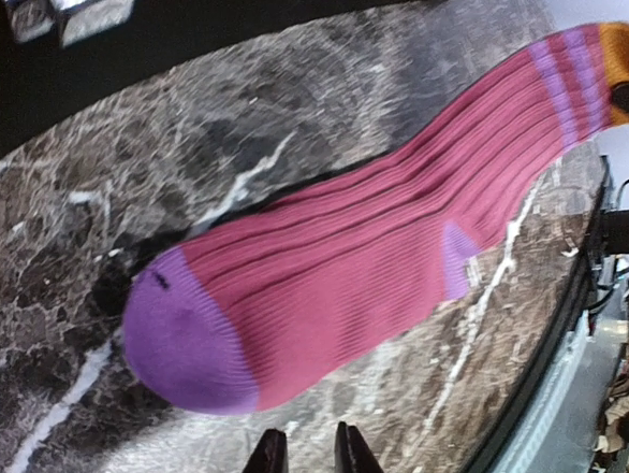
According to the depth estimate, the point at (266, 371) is 5 inches from the camera.
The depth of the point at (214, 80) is 5 inches.
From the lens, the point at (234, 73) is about 5 inches away.
